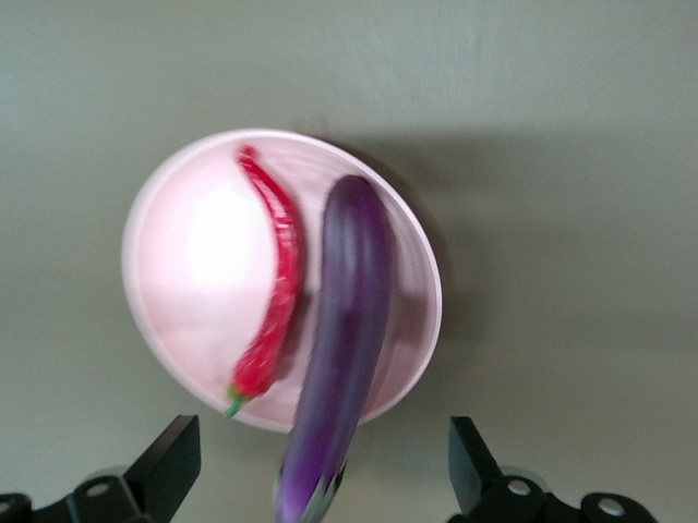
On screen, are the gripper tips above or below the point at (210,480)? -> above
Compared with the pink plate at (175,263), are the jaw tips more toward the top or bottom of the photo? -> bottom
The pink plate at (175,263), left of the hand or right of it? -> left
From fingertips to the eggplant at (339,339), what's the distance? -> 65mm
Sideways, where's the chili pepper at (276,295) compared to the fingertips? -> left 39mm
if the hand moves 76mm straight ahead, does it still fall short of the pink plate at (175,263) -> yes
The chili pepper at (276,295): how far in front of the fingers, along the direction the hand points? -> 114mm
